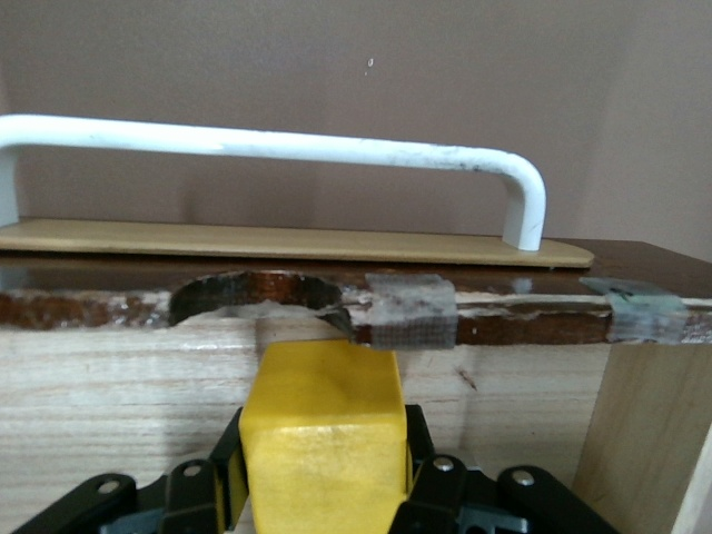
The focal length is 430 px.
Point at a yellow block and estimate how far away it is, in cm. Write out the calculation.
Pixel: (323, 422)
Opposite edges: (241, 437), (405, 437)
Size in the image = 405 - 241 = 164 px
Physical size: about 4.8 cm
Depth = focal length * physical size / size in the image = 430 * 4.8 / 164 = 12.6 cm
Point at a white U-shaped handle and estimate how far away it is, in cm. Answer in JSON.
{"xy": [20, 130], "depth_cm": 10.8}
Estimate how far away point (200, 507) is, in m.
0.093
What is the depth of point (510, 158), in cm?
12.1
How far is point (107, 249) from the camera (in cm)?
11.1
